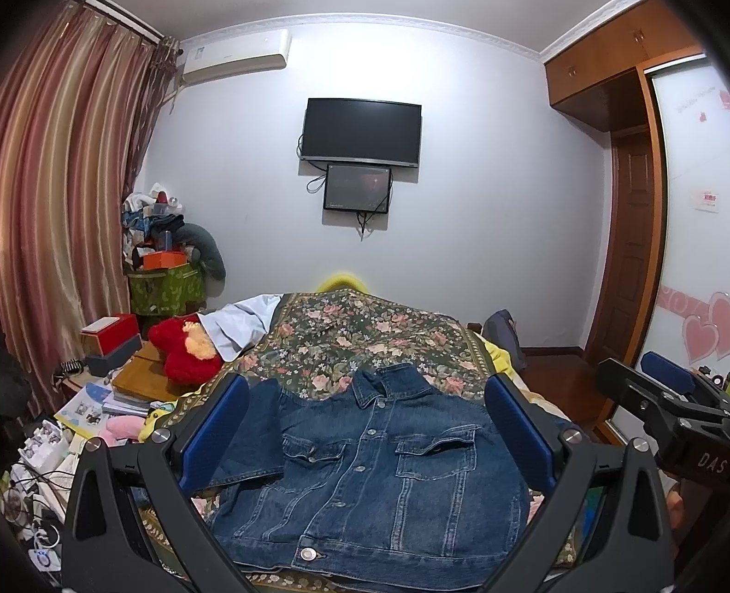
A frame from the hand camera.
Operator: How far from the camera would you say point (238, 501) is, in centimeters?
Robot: approx. 32.6 cm
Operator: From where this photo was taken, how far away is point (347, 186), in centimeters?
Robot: approx. 165.5 cm
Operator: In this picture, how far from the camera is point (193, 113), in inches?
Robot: approx. 60.1 in
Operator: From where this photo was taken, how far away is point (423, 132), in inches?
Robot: approx. 63.9 in
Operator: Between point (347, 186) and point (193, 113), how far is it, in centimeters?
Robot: approx. 141.2 cm
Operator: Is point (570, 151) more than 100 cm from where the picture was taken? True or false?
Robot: true
